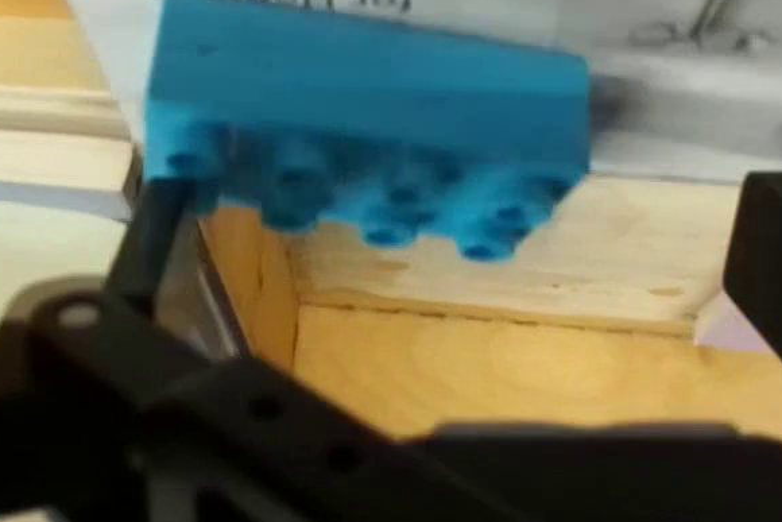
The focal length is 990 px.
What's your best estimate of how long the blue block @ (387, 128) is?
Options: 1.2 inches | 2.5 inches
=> 2.5 inches
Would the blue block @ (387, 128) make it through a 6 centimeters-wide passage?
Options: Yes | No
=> Yes
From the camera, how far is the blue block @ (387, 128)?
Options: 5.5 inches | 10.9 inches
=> 5.5 inches
